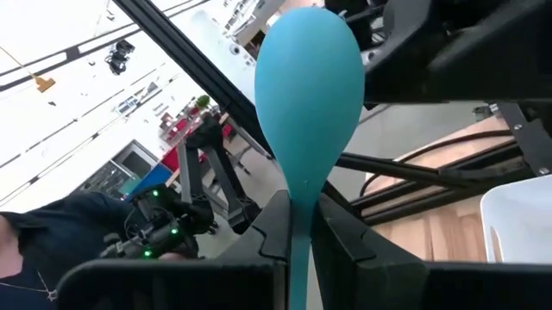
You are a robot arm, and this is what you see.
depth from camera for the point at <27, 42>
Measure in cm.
265.6 centimeters.
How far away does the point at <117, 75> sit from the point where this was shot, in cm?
Looks like 406.8 centimeters.
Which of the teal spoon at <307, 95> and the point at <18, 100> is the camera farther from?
The farther one is the point at <18, 100>.
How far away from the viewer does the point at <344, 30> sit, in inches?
I'd say 3.5 inches.
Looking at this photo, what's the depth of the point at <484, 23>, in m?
Depth: 0.090 meters.
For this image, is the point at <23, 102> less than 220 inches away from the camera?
Yes
